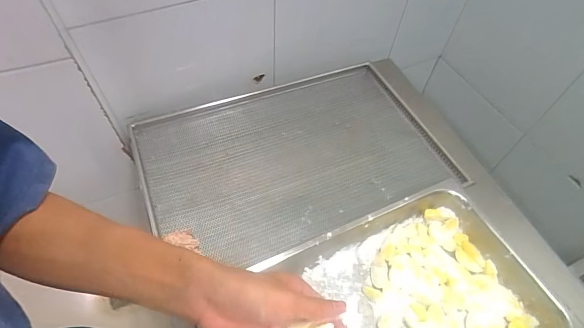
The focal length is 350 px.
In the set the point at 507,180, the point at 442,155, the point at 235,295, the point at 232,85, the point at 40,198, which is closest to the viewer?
the point at 235,295

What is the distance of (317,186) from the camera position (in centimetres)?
74.2

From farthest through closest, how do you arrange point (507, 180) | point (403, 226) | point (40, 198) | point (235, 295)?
point (507, 180) → point (403, 226) → point (40, 198) → point (235, 295)

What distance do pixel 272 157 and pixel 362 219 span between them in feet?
0.84

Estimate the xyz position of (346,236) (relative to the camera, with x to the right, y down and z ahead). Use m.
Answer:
(0.095, 0.126, 0.609)

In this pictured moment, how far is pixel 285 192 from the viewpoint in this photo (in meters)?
0.73

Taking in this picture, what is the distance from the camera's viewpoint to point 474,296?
61.2 centimetres

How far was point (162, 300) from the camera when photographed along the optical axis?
32.9 centimetres

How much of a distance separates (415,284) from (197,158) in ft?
1.62

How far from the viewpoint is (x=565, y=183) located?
3.295ft

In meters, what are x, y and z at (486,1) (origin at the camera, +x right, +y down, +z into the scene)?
(0.607, -0.508, 1.097)

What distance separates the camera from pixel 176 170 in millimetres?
737

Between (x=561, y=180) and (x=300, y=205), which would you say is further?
(x=561, y=180)

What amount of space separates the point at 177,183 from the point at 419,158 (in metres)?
0.52

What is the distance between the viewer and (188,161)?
75.3 cm

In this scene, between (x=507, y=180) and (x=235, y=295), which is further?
(x=507, y=180)

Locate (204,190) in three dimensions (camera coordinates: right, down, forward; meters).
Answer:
(-0.180, 0.056, 0.724)

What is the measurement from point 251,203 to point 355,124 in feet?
1.04

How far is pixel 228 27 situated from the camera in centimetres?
81.9

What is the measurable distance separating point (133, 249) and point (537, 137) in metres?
1.18

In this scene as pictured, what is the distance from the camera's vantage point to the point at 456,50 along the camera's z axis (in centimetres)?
125.2

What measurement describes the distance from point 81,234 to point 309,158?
515mm

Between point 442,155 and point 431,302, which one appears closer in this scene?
point 431,302
